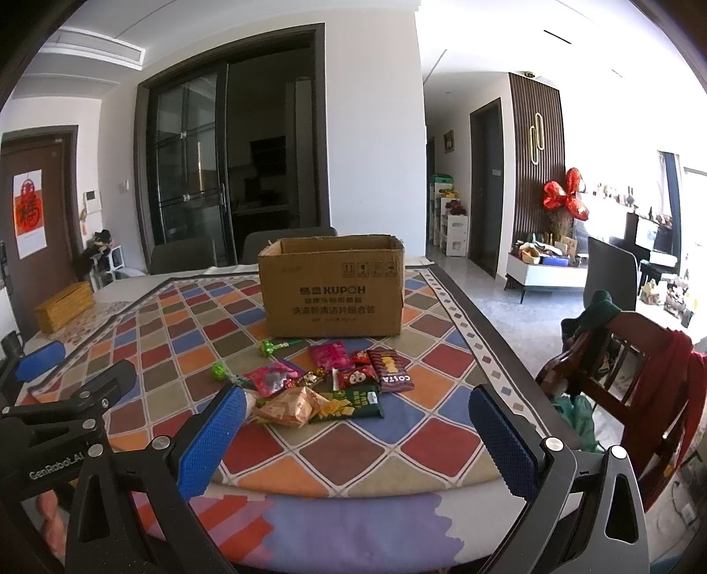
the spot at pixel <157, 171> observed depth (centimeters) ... 153
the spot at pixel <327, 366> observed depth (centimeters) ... 38
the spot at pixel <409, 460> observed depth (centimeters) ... 24
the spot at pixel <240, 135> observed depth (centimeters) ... 159
